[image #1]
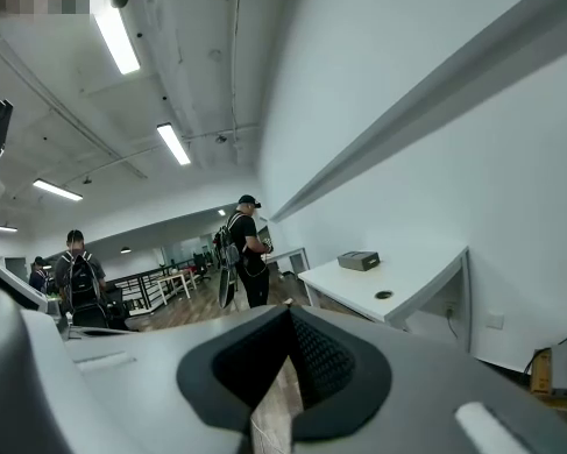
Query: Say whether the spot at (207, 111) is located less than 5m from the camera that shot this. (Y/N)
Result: Y
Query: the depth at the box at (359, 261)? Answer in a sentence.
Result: Along the camera's viewing axis, the box at (359, 261) is 0.89m out.
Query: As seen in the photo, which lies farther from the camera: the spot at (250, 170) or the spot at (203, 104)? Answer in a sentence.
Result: Checking the spot at (250, 170) against the spot at (203, 104), the farther from the camera turns out to be the spot at (250, 170).
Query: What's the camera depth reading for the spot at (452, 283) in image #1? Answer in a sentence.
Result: From the lens, the spot at (452, 283) in image #1 is about 0.70m away.
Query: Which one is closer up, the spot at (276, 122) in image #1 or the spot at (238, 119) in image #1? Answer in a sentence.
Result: Checking the spot at (276, 122) in image #1 against the spot at (238, 119) in image #1, the one with less depth is the spot at (276, 122) in image #1.
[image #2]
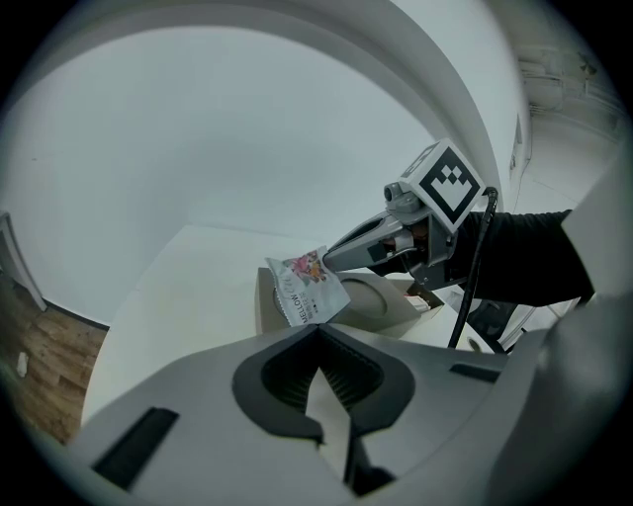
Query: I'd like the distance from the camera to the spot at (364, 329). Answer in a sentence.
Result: From the lens, the spot at (364, 329) is about 0.16m away.
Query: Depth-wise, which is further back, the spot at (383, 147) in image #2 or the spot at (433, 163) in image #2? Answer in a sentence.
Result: Comparing how far the spot at (383, 147) in image #2 and the spot at (433, 163) in image #2 are from the camera, the farther is the spot at (383, 147) in image #2.
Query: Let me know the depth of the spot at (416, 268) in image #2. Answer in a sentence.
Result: The spot at (416, 268) in image #2 has a depth from the camera of 0.14m.
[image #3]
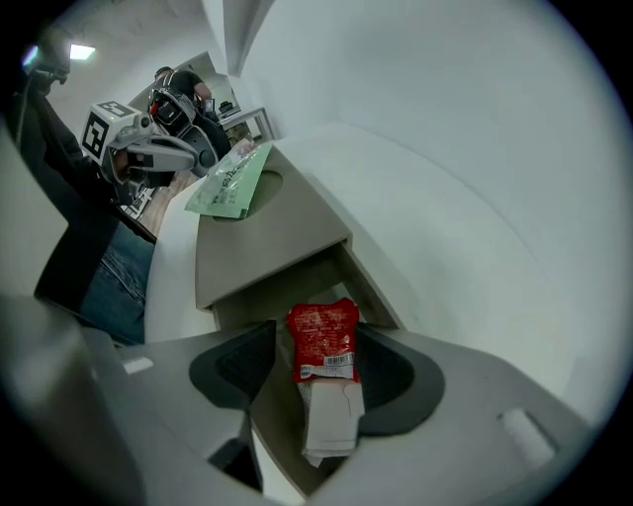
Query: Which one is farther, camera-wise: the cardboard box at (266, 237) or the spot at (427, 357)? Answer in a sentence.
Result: Measured from the camera, the farther of the cardboard box at (266, 237) and the spot at (427, 357) is the cardboard box at (266, 237).
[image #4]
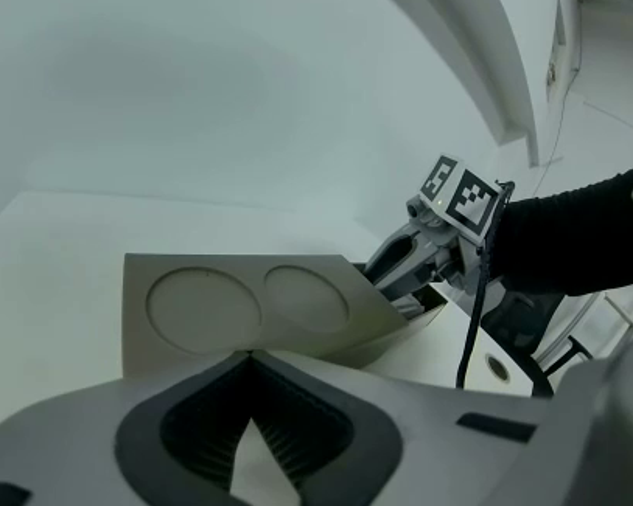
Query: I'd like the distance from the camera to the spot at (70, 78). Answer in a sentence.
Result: In this image, the depth of the spot at (70, 78) is roughly 0.17m.
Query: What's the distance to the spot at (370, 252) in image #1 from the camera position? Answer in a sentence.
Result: Relative to the camera, the spot at (370, 252) in image #1 sits at a depth of 0.93m.
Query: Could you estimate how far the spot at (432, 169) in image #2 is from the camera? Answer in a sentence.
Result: The spot at (432, 169) in image #2 is at a depth of 0.09m.
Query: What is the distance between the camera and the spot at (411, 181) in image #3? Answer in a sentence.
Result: Along the camera's viewing axis, the spot at (411, 181) in image #3 is 0.20m out.
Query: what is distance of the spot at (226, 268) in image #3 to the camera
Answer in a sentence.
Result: The spot at (226, 268) in image #3 lies at roughly 0.10m from the camera.
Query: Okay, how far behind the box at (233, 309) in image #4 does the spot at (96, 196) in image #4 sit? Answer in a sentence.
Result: The range offset of the spot at (96, 196) in image #4 beyond the box at (233, 309) in image #4 is 0.11m.
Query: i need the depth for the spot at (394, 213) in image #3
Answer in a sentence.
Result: The z-distance from the camera to the spot at (394, 213) in image #3 is 0.18m.
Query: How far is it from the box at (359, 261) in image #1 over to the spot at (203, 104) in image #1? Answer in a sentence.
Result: The direct distance between the box at (359, 261) in image #1 and the spot at (203, 104) in image #1 works out to 3.17m.
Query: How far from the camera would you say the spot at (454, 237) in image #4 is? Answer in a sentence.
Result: The depth of the spot at (454, 237) in image #4 is 0.24m.
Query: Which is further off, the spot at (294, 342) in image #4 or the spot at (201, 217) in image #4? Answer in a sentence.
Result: Between the spot at (294, 342) in image #4 and the spot at (201, 217) in image #4, the one lying at greater depth is the spot at (201, 217) in image #4.
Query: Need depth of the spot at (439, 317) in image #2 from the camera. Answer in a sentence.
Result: Measured from the camera, the spot at (439, 317) in image #2 is 0.35m away.
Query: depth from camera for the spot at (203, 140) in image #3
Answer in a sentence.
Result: The spot at (203, 140) in image #3 appears at a camera distance of 0.15m.
